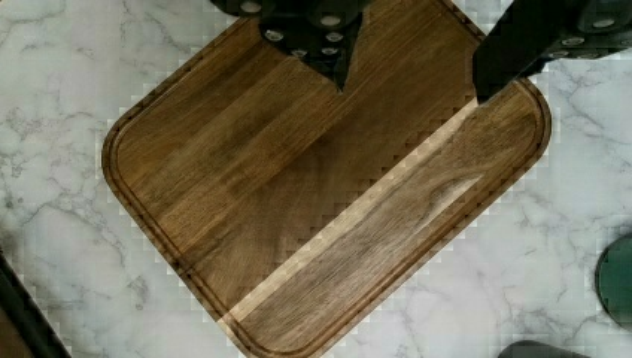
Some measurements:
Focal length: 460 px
Between pixel (501, 278) and the grooved cutting board at (321, 185), the distance is 0.201 meters.
The 3D distance between pixel (52, 324) and pixel (570, 325) comes to 0.512 meters.
The distance separating pixel (178, 322) and pixel (234, 51) is roughly 0.283 meters.
Pixel (491, 24) and pixel (516, 228) are 0.214 meters apart.
The image puts pixel (178, 322) at a depth of 0.457 meters.
The grooved cutting board at (321, 185) lies at roughly 0.457 meters from the camera.
